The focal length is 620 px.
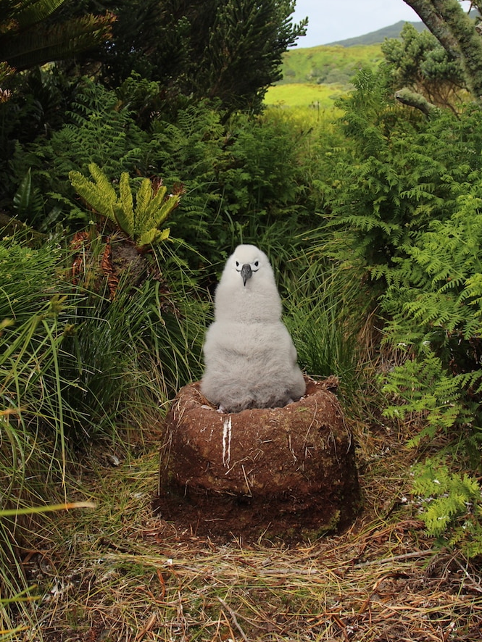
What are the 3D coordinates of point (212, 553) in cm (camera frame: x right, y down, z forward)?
(-15, 118, 316)

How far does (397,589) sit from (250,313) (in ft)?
4.97

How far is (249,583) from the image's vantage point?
2.91 meters

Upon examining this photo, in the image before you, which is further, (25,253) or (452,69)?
(452,69)

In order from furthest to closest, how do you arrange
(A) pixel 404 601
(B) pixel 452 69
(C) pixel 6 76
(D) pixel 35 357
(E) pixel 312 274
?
(B) pixel 452 69 → (E) pixel 312 274 → (C) pixel 6 76 → (D) pixel 35 357 → (A) pixel 404 601

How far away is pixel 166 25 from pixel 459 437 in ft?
19.3

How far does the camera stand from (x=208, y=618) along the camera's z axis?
9.02ft

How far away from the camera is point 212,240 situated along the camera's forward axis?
17.7 ft

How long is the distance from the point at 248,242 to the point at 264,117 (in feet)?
9.23

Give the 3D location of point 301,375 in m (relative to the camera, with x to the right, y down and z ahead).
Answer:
(0.35, 0.31, 3.54)

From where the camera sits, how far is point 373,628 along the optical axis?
2.67 meters

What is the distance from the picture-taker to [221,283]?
11.4 feet

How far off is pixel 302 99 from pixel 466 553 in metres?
12.8

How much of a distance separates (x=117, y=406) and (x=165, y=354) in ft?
2.02

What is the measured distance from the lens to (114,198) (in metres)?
4.31

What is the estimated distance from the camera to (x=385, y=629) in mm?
2658

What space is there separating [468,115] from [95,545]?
411cm

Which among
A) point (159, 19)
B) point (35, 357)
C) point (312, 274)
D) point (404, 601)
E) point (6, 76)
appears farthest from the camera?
point (159, 19)

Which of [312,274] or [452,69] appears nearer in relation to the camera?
[312,274]

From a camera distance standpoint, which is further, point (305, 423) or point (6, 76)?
point (6, 76)

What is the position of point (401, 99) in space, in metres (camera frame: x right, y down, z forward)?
(1.29, -1.77, 4.96)

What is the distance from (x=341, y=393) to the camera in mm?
4482

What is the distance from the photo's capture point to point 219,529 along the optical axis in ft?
10.7
